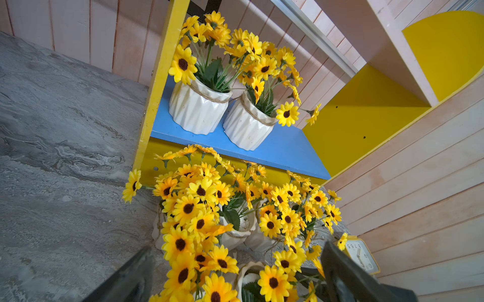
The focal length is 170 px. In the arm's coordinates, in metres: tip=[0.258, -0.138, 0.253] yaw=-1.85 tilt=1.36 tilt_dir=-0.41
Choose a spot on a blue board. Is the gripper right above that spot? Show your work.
Blue board: pixel (286, 151)
Spot straight below the gripper: (184, 290)
Error right in the picture ≈ 0.202 m
Error up in the picture ≈ 0.295 m
Picture right, in the arm's axes = (cos(yaw), sin(yaw)) = (cos(-1.85), sin(-1.85)) = (-0.276, -0.961)
Picture up, in the arm's axes = (-sin(yaw), cos(yaw)) = (0.961, -0.276)
Move = error right × picture right + error up × picture up = 0.202 × (-0.276, -0.961) + 0.295 × (0.961, -0.276) = (0.228, -0.276) m
Target = tip + move = (0.258, -0.138) + (0.228, -0.276) = (0.486, -0.414) m
Distance to move = √(0.228² + (-0.276)²) = 0.358 m
Lined up (within 0.02 m)? 0.358 ≥ 0.02, so no
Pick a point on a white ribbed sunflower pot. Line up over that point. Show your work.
White ribbed sunflower pot: pixel (199, 105)
Spot straight below the gripper: (184, 290)
Error right in the picture ≈ -0.042 m, ignoring height (the point only appears right of the landing spot because of the viewpoint)
Error up in the picture ≈ 0.202 m
Picture right, in the arm's axes = (cos(yaw), sin(yaw)) = (cos(-1.85), sin(-1.85)) = (-0.276, -0.961)
Picture up, in the arm's axes = (-sin(yaw), cos(yaw)) = (0.961, -0.276)
Move = error right × picture right + error up × picture up = -0.042 × (-0.276, -0.961) + 0.202 × (0.961, -0.276) = (0.206, -0.015) m
Target = tip + move = (0.258, -0.138) + (0.206, -0.015) = (0.464, -0.153) m
Distance to move = √(0.206² + (-0.015)²) = 0.207 m
Already lined up (within 0.02 m)? 0.207 ≥ 0.02, so no
